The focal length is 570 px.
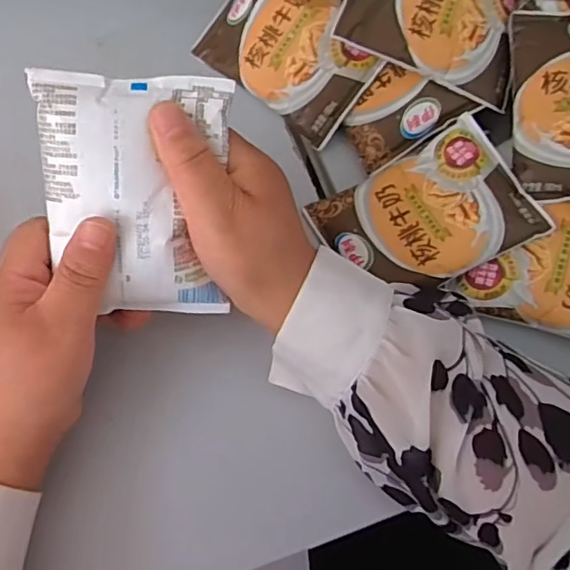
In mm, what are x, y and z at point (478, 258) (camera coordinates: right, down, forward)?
(124, -17, 371)

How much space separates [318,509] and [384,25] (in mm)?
316

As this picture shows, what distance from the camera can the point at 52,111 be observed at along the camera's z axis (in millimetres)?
273

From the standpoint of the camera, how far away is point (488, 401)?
0.296 m

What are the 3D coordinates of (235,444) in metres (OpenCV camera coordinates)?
(-0.032, 0.103, 0.370)

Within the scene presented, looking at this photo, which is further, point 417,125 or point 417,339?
point 417,125

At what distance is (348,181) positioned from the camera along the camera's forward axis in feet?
1.374

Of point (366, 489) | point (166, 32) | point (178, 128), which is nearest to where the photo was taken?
point (178, 128)

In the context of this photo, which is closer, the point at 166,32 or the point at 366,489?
the point at 366,489

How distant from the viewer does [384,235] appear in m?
0.383

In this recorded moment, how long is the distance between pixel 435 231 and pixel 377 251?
1.53 inches

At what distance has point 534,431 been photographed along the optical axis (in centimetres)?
29.2

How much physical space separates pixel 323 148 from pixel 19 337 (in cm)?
25.1

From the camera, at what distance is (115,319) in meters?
0.343

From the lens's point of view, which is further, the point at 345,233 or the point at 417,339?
the point at 345,233

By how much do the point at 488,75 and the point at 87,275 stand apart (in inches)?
11.74

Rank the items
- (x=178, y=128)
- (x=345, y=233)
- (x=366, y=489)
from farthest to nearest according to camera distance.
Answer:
(x=345, y=233)
(x=366, y=489)
(x=178, y=128)

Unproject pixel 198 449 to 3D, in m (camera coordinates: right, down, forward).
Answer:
(-0.056, 0.106, 0.367)

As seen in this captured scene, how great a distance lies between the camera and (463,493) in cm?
30.0

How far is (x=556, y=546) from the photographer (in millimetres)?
286

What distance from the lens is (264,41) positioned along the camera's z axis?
0.421 metres

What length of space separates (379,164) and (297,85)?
82 mm

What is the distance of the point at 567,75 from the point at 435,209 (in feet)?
0.395
